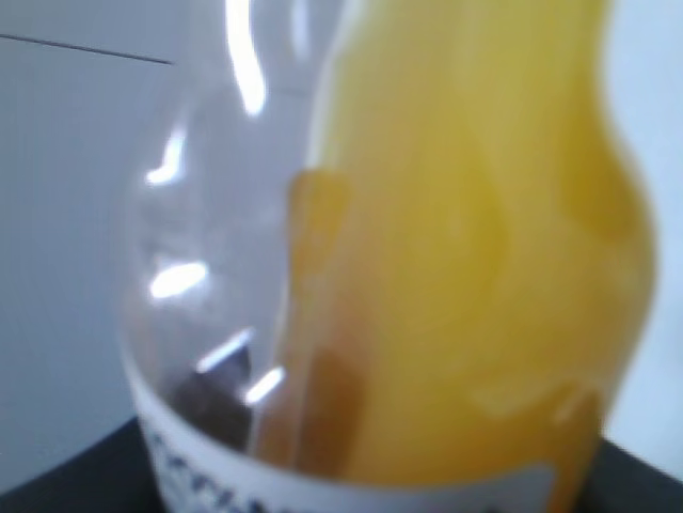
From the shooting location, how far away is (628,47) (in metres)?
0.194

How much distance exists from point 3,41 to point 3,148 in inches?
2.77

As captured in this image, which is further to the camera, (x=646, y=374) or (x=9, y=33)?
(x=9, y=33)

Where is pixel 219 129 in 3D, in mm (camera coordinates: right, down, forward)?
(-77, -69, 325)

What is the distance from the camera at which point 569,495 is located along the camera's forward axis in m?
0.065

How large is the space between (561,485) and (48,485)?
65 millimetres

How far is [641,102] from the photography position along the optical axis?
185 millimetres

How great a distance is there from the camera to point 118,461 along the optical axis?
0.237 feet

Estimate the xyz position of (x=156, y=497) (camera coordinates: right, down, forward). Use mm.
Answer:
(-24, 33, 67)

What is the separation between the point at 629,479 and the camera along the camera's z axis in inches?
2.69

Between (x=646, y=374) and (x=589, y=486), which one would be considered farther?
(x=646, y=374)

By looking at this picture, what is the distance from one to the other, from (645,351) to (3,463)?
0.372 metres

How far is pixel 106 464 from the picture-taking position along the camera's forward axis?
7.1 centimetres

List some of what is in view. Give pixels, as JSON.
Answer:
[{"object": "bottle", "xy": [427, 268]}]

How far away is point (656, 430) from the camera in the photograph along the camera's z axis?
16.7 cm

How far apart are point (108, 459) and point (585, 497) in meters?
0.062

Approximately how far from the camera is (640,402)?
0.571ft

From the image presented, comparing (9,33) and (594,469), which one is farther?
(9,33)
